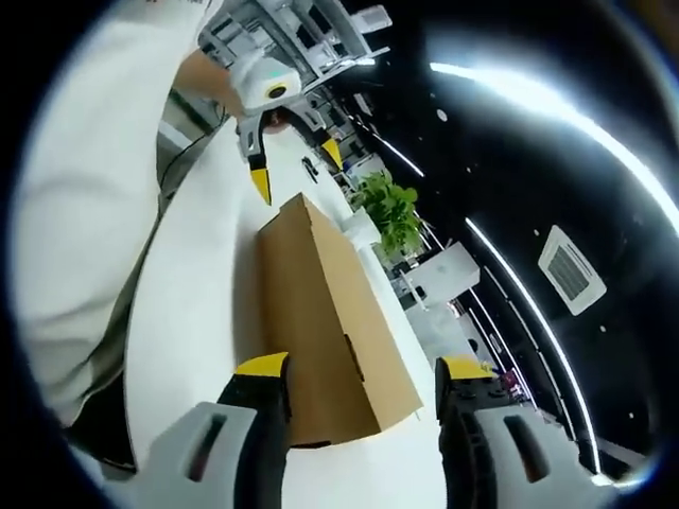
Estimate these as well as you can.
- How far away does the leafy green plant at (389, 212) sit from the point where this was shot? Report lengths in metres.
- 0.821 m
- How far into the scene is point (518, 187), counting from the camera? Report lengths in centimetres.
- 215.0 cm
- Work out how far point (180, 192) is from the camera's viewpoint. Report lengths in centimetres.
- 19.2 cm
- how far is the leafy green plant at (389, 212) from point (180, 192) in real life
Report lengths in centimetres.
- 71.7 cm
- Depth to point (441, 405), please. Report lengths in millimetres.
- 80 mm
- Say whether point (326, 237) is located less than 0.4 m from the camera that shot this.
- yep
